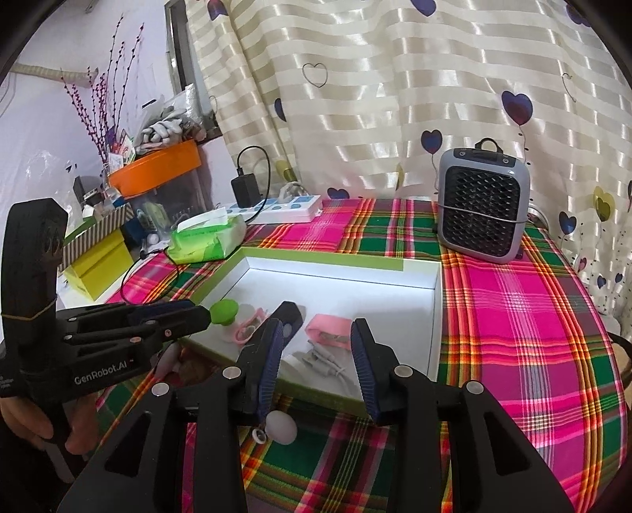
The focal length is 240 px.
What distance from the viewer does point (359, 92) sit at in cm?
35.2

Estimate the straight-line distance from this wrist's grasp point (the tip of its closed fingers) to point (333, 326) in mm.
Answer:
67

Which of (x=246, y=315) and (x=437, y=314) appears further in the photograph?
(x=246, y=315)

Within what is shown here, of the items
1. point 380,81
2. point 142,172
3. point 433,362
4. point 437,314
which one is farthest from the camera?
point 142,172

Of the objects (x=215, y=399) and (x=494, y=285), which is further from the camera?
(x=494, y=285)

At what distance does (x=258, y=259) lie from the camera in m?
0.31

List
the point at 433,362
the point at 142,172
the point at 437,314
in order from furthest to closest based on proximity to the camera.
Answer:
the point at 142,172
the point at 437,314
the point at 433,362

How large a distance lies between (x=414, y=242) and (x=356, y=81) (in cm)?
30.6

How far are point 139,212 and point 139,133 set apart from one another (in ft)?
0.72

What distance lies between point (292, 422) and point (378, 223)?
0.32m

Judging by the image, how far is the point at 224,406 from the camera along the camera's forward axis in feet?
0.20

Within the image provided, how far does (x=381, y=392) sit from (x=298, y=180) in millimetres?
504

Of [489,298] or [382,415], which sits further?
[489,298]

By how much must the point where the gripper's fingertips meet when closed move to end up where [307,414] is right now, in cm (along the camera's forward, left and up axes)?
(2.5, 0.6, -7.4)

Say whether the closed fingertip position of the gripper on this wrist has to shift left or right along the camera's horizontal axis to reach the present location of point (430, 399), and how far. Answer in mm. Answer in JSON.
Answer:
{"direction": "right", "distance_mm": 35}

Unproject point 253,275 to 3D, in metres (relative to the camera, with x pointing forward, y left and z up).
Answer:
(0.313, 0.080, -0.014)

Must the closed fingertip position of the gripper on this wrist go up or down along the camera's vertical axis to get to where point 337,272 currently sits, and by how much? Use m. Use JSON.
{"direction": "up", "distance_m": 0.028}

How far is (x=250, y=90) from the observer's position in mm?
385

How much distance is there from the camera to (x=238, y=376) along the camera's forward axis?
7.5 centimetres

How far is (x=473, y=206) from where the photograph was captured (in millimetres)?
230

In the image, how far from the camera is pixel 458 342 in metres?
0.18

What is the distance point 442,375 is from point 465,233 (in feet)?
0.58

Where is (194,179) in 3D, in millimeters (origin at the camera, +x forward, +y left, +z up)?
(569, 323, 229)

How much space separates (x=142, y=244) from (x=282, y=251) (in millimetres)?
472

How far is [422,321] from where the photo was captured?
0.20 m

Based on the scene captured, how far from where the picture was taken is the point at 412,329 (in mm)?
199

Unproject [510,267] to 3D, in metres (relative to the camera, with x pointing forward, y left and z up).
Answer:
(0.235, -0.249, -0.003)
